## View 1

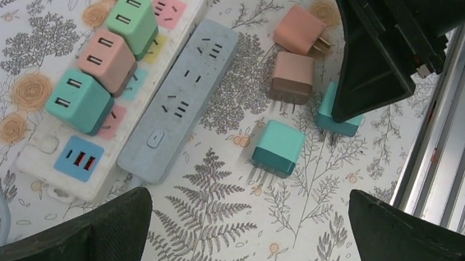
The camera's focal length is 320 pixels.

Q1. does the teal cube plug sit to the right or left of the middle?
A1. left

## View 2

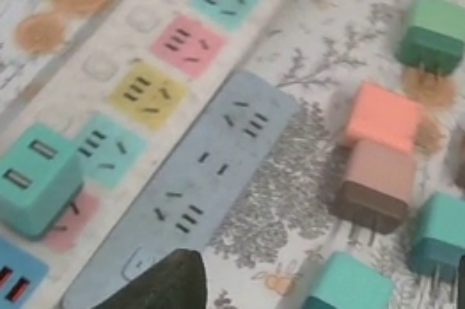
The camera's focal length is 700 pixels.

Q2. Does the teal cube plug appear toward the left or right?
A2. left

